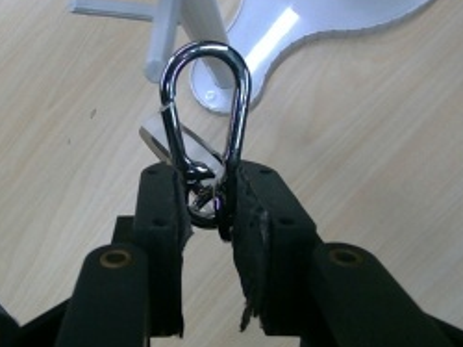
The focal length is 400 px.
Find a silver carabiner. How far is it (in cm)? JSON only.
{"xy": [219, 193], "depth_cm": 12.0}
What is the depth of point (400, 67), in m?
0.297
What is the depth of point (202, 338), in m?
0.323
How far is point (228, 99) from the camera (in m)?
0.312
